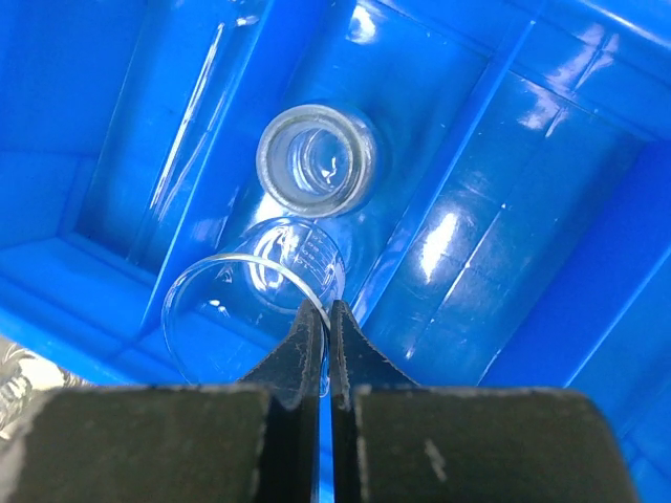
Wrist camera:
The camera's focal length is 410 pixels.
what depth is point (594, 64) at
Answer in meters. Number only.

0.141

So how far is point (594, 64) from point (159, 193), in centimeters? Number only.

20.7

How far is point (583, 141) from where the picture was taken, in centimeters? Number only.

18.9

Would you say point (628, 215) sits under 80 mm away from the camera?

No

